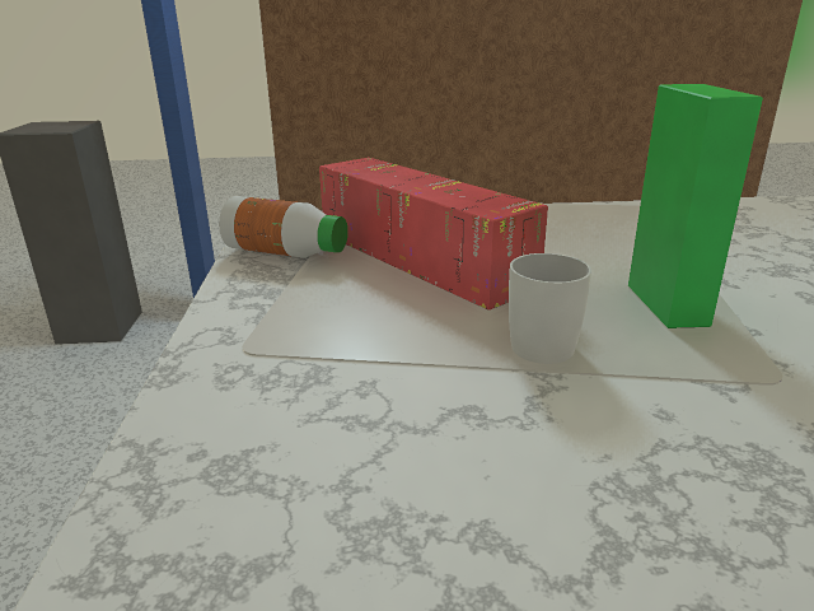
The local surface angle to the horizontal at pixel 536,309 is 88 degrees.
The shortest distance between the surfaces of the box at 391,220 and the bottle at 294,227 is 0.01 metres.
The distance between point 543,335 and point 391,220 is 0.18 metres.
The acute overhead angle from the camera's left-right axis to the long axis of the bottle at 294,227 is 21 degrees.
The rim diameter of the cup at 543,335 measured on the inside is 0.04 metres.
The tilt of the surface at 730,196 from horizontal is 90 degrees.
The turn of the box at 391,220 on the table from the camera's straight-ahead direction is 39 degrees.
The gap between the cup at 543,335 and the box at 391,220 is 0.04 metres.
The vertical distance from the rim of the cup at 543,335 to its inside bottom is 0.05 metres.
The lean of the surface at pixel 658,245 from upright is 0 degrees.
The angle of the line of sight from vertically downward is 65 degrees.
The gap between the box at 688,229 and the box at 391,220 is 0.07 metres.
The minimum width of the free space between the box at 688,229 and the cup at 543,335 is 0.07 metres.
